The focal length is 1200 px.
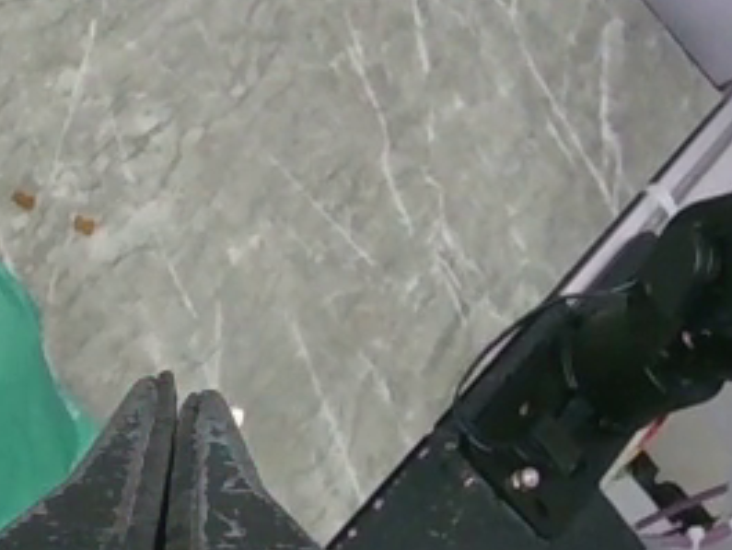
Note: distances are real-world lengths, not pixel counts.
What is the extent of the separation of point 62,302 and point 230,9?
0.196 m

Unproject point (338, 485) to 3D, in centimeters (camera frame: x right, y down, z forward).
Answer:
(-1.5, 10.0, 57.0)

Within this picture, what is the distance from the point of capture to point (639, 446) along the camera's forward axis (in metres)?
0.668

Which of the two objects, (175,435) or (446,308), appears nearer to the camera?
(175,435)

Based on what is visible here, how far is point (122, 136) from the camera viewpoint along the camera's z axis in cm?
57.1

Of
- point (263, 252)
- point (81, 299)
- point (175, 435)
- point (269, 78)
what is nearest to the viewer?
point (175, 435)

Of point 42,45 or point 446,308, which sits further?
point 446,308

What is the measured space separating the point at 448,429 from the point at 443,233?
10.9 centimetres

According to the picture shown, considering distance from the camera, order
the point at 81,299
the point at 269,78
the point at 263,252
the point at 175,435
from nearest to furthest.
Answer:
the point at 175,435 < the point at 81,299 < the point at 263,252 < the point at 269,78

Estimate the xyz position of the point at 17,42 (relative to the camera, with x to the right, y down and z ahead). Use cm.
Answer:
(-16.8, -11.2, 55.8)

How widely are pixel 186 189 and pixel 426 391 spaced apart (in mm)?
159

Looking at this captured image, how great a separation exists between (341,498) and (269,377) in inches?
2.63

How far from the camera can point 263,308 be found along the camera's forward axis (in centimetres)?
58.0

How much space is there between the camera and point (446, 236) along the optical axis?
65.4cm

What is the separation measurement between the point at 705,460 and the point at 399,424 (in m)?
0.200

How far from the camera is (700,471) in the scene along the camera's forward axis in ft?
2.277

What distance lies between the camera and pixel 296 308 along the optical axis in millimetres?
590

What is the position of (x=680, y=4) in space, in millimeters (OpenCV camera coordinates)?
(213, -186, 843)

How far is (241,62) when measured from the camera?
62.3 centimetres

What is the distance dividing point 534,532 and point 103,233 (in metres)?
0.261

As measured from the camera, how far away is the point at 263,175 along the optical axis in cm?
60.6

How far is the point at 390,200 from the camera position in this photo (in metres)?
0.642
